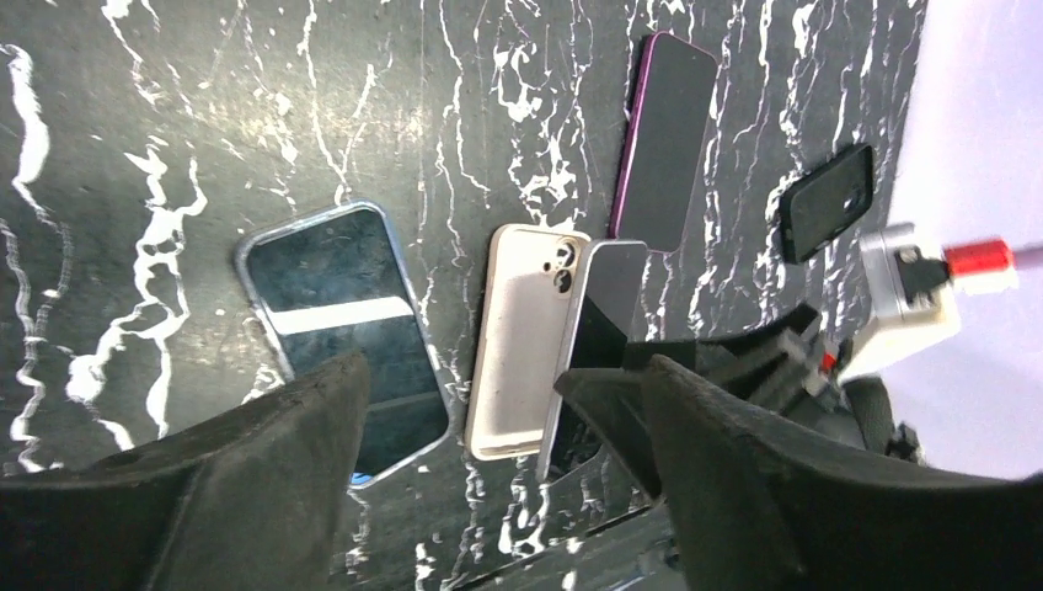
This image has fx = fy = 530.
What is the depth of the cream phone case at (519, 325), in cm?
34.6
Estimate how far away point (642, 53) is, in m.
0.36
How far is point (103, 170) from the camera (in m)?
0.21
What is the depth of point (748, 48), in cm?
41.9
